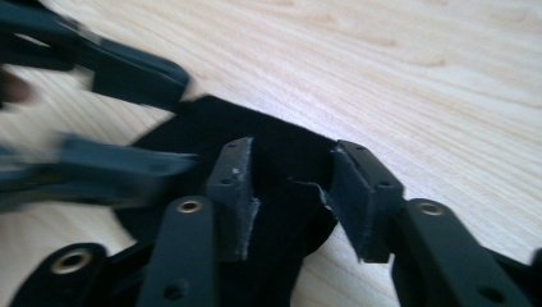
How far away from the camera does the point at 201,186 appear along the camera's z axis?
0.098 metres

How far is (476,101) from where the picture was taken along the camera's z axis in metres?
0.157

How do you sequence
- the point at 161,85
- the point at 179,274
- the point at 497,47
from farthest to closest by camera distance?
the point at 497,47
the point at 161,85
the point at 179,274

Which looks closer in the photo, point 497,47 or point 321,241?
point 321,241

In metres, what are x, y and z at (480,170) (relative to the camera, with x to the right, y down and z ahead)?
(0.104, 0.009, 0.137)

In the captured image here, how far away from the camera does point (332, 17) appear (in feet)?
0.669

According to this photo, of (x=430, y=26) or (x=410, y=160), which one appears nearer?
(x=410, y=160)

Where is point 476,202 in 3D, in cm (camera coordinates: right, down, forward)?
(9.7, 2.3, 12.9)

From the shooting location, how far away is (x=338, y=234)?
128mm

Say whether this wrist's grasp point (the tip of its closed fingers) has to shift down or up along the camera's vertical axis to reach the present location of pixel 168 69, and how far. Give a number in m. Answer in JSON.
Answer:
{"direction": "up", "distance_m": 0.038}

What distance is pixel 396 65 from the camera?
17.6 cm

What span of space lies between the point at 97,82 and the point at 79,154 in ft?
0.183

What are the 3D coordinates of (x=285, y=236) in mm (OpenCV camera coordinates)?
(5, 26, 89)

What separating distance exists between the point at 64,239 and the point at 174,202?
0.110 metres

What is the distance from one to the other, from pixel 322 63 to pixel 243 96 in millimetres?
57

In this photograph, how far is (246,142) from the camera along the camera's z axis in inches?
3.73

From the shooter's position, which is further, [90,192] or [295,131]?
[295,131]

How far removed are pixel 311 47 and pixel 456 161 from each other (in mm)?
113

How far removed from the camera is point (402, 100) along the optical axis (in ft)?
0.532

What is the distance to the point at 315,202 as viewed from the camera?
9.5 cm

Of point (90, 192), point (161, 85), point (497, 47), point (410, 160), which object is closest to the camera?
point (90, 192)

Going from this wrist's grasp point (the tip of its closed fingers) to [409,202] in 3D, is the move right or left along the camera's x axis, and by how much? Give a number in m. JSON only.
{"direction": "right", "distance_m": 0.026}

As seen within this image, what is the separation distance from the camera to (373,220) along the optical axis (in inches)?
2.86

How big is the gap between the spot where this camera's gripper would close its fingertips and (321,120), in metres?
0.057

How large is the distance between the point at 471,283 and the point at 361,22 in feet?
0.635

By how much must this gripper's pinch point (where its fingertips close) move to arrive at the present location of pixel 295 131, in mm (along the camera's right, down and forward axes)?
(1, -15, -3)

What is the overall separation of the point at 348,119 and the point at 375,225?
0.095 metres
